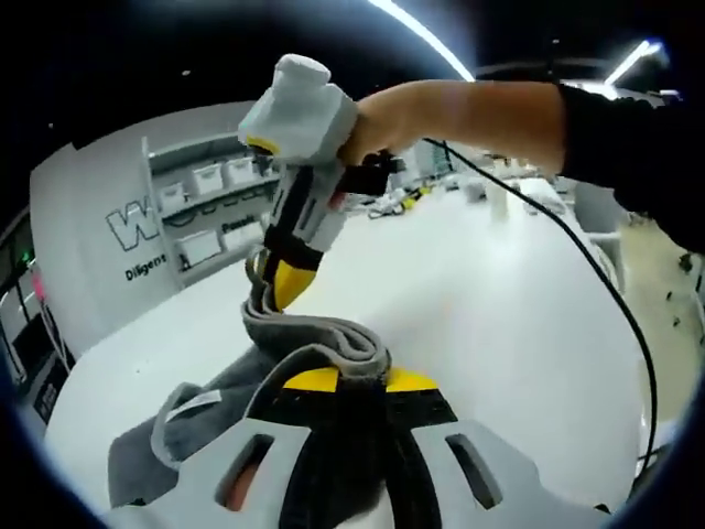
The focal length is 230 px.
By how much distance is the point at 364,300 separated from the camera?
34.5 centimetres

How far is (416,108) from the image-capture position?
159 mm

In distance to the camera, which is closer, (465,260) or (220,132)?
(465,260)

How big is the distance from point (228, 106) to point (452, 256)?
10.942 ft

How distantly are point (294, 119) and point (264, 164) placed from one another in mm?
3075

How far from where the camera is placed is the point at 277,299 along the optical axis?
187 millimetres

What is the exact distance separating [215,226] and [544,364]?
9.414 feet

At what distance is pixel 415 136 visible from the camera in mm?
184

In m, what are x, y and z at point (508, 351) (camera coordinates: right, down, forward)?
(0.137, 0.079, 0.168)

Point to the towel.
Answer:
(320, 344)

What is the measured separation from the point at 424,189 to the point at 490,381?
3.837 ft

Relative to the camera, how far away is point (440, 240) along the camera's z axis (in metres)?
0.504

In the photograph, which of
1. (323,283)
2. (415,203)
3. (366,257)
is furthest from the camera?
(415,203)

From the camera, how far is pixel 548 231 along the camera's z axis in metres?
0.367

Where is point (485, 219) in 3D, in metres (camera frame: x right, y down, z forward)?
(0.353, -0.120, 0.565)

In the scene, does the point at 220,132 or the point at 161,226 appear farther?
the point at 220,132

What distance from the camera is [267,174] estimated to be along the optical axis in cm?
246.8

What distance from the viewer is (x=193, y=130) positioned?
76.96 inches
